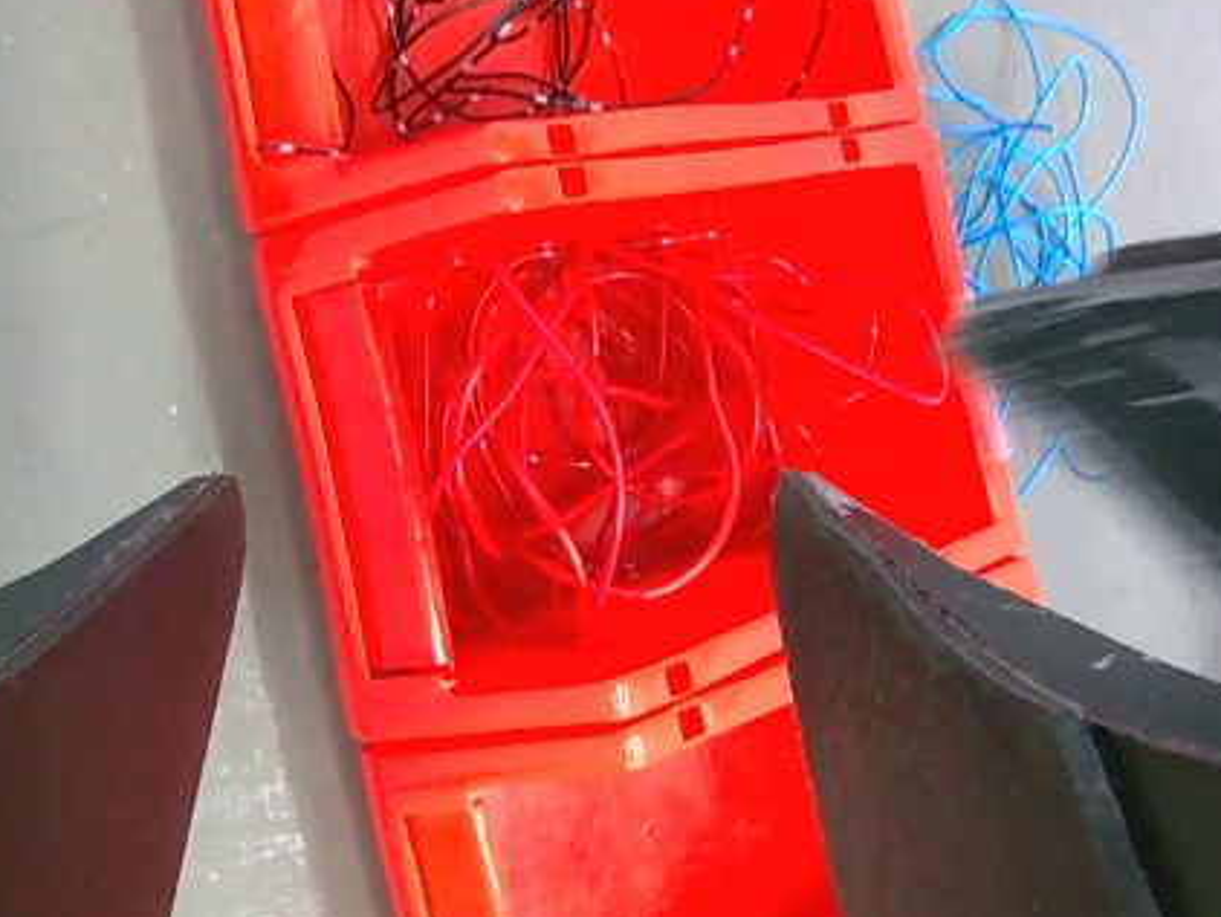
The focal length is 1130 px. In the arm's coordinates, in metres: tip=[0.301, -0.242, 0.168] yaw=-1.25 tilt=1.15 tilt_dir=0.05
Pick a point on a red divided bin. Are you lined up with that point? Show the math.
Red divided bin: pixel (854, 203)
Where the gripper would land if it went straight down: (199, 543)
Error right in the image ≈ 0.161 m
Error up in the image ≈ 0.093 m
Image right, in the arm's axes = (cos(yaw), sin(yaw)) = (cos(-1.25), sin(-1.25)) = (0.315, -0.949)
Image up, in the arm's axes = (-sin(yaw), cos(yaw)) = (0.949, 0.315)
Move = error right × image right + error up × image up = 0.161 × (0.315, -0.949) + 0.093 × (0.949, 0.315) = (0.139, -0.123) m
Target = tip + move = (0.301, -0.242) + (0.139, -0.123) = (0.440, -0.365) m
Distance to move = √(0.139² + (-0.123)²) = 0.186 m
Lined up (within 0.02 m)? 0.186 ≥ 0.02, so no
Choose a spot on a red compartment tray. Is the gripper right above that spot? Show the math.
Red compartment tray: pixel (614, 889)
Where the gripper would land if it went straight down: (199, 543)
Error right in the image ≈ 0.123 m
Error up in the image ≈ -0.095 m
Image right, in the arm's axes = (cos(yaw), sin(yaw)) = (cos(-1.25), sin(-1.25)) = (0.315, -0.949)
Image up, in the arm's axes = (-sin(yaw), cos(yaw)) = (0.949, 0.315)
Move = error right × image right + error up × image up = 0.123 × (0.315, -0.949) + (-0.095) × (0.949, 0.315) = (-0.051, -0.147) m
Target = tip + move = (0.301, -0.242) + (-0.051, -0.147) = (0.250, -0.389) m
Distance to move = √((-0.051)² + (-0.147)²) = 0.156 m
Lined up (within 0.02 m)? 0.156 ≥ 0.02, so no
